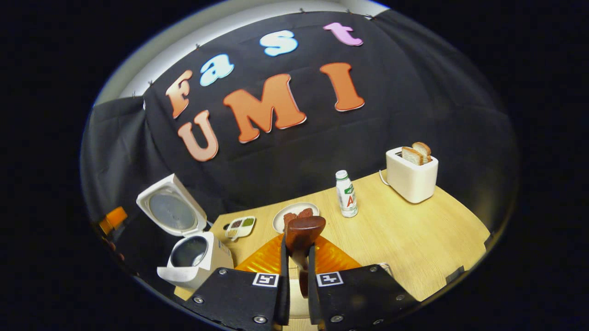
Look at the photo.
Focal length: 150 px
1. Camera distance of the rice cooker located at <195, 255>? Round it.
0.38 m.
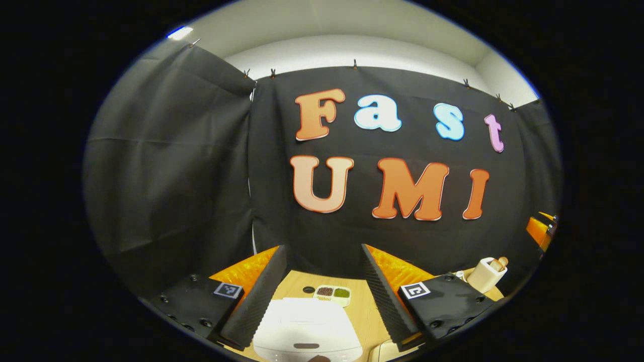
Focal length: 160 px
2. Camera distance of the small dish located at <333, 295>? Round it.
0.54 m.
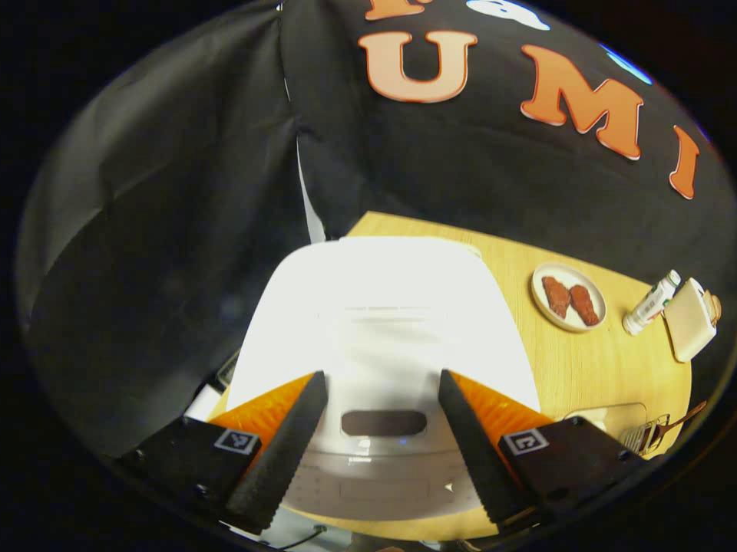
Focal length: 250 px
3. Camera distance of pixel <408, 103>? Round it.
0.53 m.
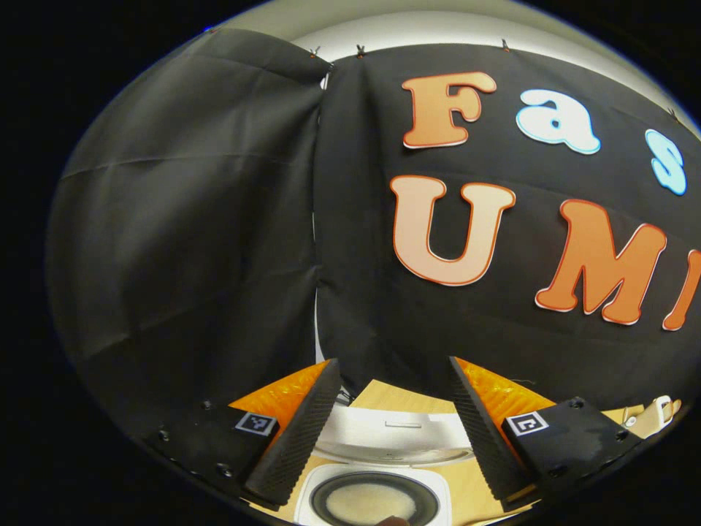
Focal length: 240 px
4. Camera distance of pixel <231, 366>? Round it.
0.61 m.
